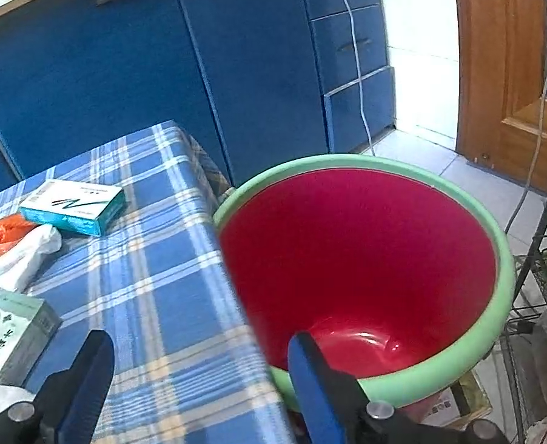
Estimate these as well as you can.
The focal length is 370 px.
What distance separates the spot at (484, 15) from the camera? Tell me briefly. Roughly 0.828 m.
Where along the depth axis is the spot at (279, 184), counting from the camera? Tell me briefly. Around 0.356 m.
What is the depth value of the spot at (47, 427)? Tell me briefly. It's 0.060 m away.
